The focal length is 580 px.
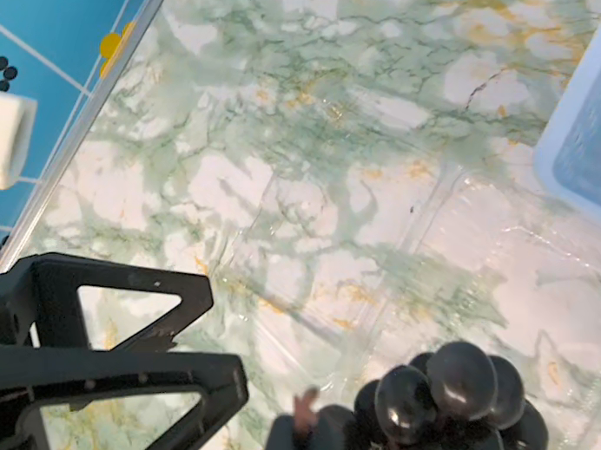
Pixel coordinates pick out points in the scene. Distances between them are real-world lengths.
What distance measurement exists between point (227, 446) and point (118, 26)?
1.345ft

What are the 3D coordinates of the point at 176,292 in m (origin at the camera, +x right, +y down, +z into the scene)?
(-0.058, 0.027, 0.280)

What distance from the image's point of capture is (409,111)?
0.427 meters

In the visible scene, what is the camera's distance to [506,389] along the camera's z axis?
16.5 centimetres

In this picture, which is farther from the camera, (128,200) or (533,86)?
(128,200)

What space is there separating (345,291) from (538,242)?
13.2 cm

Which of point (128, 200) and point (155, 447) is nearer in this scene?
point (155, 447)

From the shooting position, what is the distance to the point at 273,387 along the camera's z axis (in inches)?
17.32

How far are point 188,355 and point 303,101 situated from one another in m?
0.305

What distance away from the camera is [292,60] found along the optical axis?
472 mm

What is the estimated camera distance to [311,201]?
0.447 m

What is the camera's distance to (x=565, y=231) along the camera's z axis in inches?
14.82

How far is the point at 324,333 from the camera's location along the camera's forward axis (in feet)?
1.411

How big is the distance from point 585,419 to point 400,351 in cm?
11.0

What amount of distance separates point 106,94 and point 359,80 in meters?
0.260

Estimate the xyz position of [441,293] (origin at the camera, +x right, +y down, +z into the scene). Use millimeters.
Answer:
(93, 39, 402)

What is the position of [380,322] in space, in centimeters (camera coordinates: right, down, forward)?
(5.5, 5.8, 41.6)

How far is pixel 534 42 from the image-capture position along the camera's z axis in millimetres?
398

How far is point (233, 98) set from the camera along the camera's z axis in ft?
1.609

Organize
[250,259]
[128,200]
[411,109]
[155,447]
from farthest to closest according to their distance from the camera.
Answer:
[128,200]
[250,259]
[411,109]
[155,447]

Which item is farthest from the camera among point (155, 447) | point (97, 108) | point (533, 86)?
point (97, 108)

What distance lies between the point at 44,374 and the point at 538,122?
335 mm

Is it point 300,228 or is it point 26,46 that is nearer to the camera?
point 300,228
